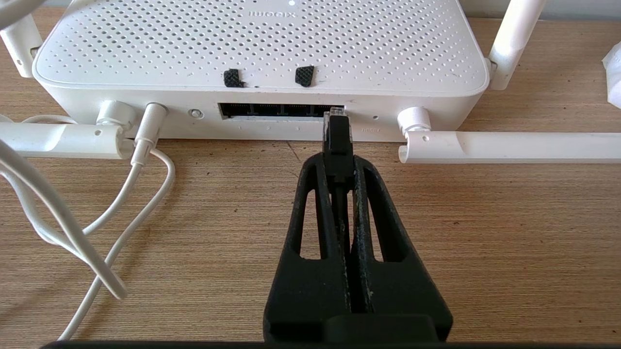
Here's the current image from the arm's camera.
The depth of the point at (226, 51) is 136 mm.
The router at (262, 53) has a depth from the camera of 136 mm.
The distance between the lens and the point at (194, 49) is 136 mm.
Measured in 3D, the distance from the point at (188, 152) to the router at (262, 53) is 60 mm.
The distance from the point at (226, 51) to the point at (306, 251) is 94 mm.
The point at (306, 251) appears at a camera distance of 138 mm.
In camera coordinates, the point at (477, 183) has a depth of 150 mm.
distance from the point at (170, 144) to the point at (477, 183) is roughly 151 mm
